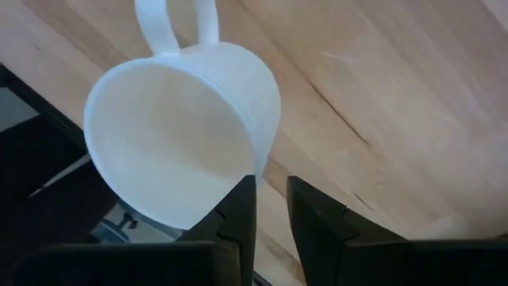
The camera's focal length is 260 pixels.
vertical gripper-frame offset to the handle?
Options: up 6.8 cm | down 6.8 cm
up 6.8 cm

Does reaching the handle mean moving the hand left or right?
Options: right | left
left

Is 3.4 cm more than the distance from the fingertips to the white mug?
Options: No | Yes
No

